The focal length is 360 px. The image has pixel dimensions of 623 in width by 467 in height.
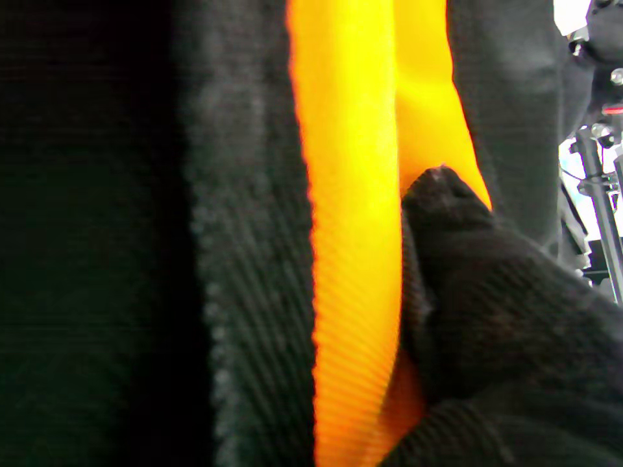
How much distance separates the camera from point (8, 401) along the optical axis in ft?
0.152

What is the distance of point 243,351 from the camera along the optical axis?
0.053 metres

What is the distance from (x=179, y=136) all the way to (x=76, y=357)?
0.117 ft

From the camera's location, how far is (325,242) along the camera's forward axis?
57mm

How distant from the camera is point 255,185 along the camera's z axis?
5.4 cm

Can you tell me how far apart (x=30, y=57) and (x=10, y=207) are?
0.073ft

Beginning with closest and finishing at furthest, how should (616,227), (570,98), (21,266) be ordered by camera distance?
(21,266)
(570,98)
(616,227)

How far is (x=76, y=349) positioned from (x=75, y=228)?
0.018m

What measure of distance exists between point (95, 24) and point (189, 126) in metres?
0.020

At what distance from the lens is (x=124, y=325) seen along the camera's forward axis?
5.1 centimetres

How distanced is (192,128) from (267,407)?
0.143 feet

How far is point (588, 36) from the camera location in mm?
227

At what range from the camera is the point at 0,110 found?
0.159 ft

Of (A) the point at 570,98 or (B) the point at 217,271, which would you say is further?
(A) the point at 570,98

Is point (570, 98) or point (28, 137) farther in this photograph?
point (570, 98)

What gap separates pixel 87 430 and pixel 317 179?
0.165 ft

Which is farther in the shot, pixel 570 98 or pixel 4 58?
pixel 570 98

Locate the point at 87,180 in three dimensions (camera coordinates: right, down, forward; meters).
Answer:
(-0.033, -0.008, 0.051)

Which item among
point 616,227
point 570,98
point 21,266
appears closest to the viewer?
point 21,266

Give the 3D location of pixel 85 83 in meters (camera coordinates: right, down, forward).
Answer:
(-0.034, -0.022, 0.051)

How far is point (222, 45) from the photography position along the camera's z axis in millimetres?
52

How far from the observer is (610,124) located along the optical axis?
24.1 centimetres

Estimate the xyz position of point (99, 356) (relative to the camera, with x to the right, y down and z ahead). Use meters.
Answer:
(-0.031, 0.018, 0.050)
